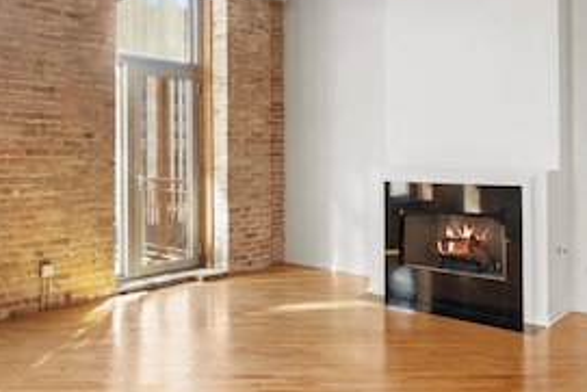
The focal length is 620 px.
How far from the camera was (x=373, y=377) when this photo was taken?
3.76m

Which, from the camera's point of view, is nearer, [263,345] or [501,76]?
[263,345]

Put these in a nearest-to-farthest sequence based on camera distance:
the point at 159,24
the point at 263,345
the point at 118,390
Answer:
the point at 118,390 < the point at 263,345 < the point at 159,24

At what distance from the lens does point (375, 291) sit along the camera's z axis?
5.82m

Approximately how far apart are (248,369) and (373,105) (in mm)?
3687

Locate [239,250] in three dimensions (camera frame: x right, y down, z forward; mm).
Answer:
(-622, 578, 6785)

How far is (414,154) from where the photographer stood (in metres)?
5.54

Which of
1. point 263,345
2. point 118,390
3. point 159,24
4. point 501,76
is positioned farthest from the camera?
point 159,24

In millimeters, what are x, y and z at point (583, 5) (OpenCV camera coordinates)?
(2357, -1583, 5212)

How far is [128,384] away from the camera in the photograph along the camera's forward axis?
11.5 feet

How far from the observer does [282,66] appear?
23.9ft

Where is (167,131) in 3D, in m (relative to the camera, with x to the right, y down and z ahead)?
(-1.34, -0.69, 6.32)

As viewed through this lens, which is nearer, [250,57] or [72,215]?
[72,215]

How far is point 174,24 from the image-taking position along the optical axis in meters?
6.39

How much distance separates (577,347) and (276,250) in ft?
11.8

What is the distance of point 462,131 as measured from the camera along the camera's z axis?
17.4 feet

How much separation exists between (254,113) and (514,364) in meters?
3.86

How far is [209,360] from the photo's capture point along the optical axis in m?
3.96

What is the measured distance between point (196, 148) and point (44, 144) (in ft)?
6.49

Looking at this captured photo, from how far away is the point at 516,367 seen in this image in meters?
4.03

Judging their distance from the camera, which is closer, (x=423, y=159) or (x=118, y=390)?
(x=118, y=390)

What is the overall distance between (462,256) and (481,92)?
1.37m

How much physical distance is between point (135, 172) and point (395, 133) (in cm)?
253
